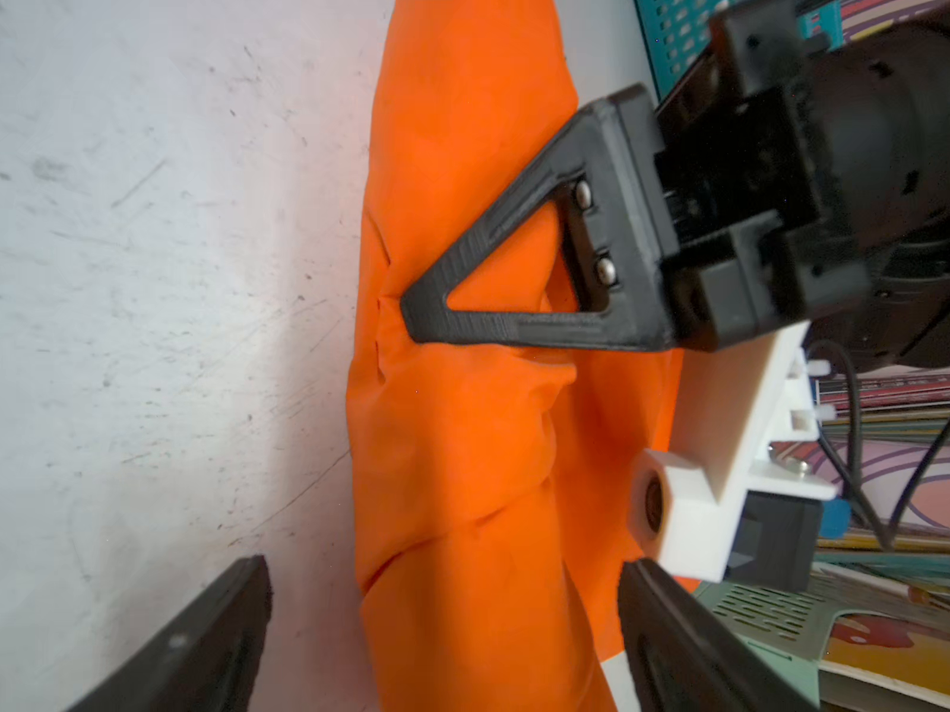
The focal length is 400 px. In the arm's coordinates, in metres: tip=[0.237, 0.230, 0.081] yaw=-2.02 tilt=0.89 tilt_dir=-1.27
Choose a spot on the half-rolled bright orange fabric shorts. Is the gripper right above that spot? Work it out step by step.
Half-rolled bright orange fabric shorts: pixel (458, 470)
Where the gripper would land: (357, 530)
Error right in the image ≈ 0.014 m
Error up in the image ≈ 0.021 m
Image right, in the arm's axes = (cos(yaw), sin(yaw)) = (cos(-2.02), sin(-2.02)) = (-0.434, -0.901)
Image up, in the arm's axes = (-sin(yaw), cos(yaw)) = (0.901, -0.434)
Move = error right * image right + error up * image up = 0.014 * (-0.434, -0.901) + 0.021 * (0.901, -0.434) = (0.013, -0.022) m
New position = tip + move = (0.237, 0.230) + (0.013, -0.022) = (0.250, 0.208) m
Length of the move = sqrt(0.013^2 + (-0.022)^2) = 0.026 m
Lined up (within 0.02 m)? 0.026 >= 0.02, so no
